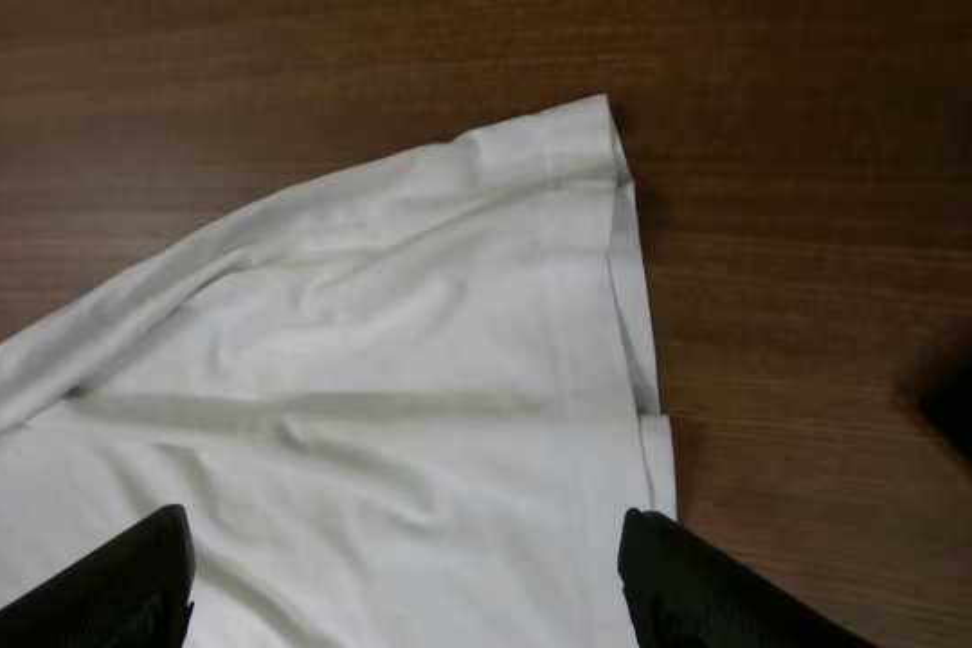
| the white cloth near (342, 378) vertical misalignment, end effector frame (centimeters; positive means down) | 5.6 |
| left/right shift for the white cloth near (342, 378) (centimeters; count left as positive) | 3.4 |
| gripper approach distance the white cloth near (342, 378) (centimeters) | 14.8 |
